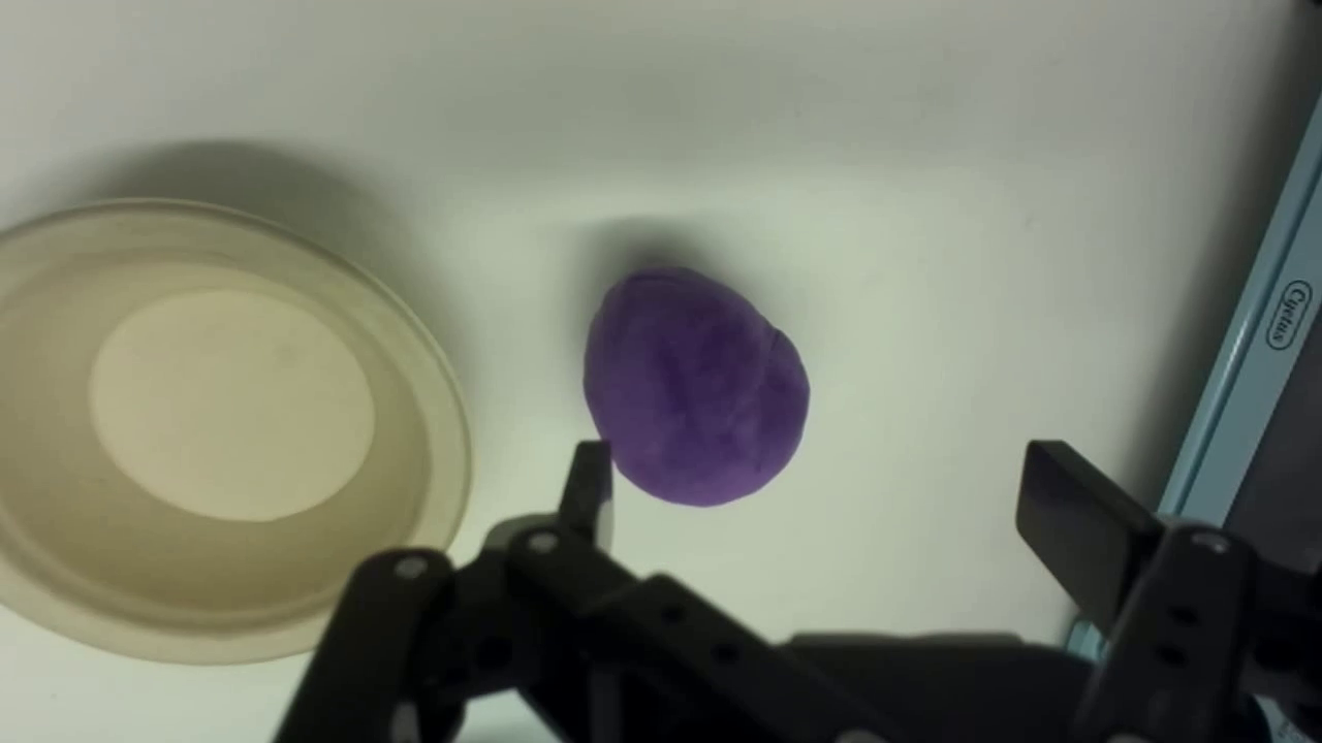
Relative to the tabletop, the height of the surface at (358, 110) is zero centimetres.
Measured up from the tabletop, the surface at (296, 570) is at two centimetres.
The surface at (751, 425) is seven centimetres above the tabletop.
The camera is twenty-five centimetres above the tabletop.
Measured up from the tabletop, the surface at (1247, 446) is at five centimetres.
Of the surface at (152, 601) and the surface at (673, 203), the surface at (673, 203) is lower.
